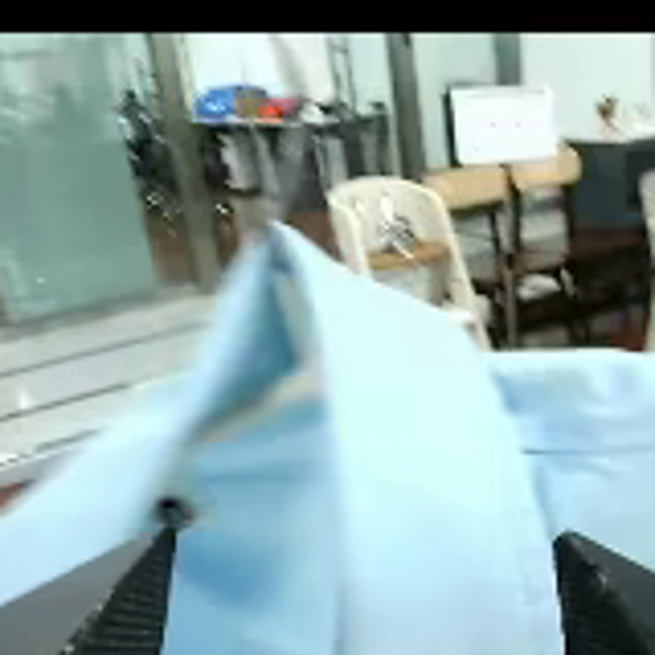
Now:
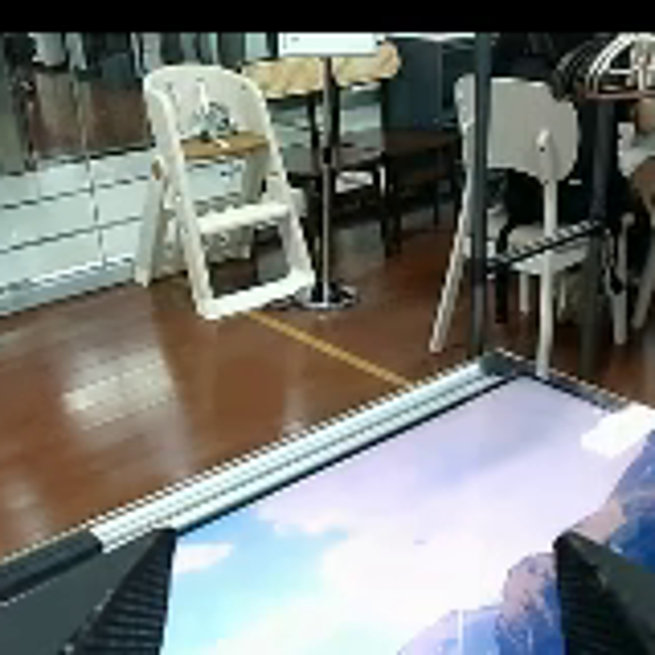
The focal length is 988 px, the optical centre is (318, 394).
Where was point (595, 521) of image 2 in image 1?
out of view
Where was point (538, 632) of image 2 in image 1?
out of view
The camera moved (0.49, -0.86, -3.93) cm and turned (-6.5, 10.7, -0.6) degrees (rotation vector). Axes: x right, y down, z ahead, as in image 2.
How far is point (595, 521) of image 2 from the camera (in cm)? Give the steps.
Same point in image 1: out of view, so can't triangulate
Depth by eye: about 96.4 cm
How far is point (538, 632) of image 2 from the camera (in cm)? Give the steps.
Same point in image 1: out of view, so can't triangulate
Depth by eye: about 81.8 cm
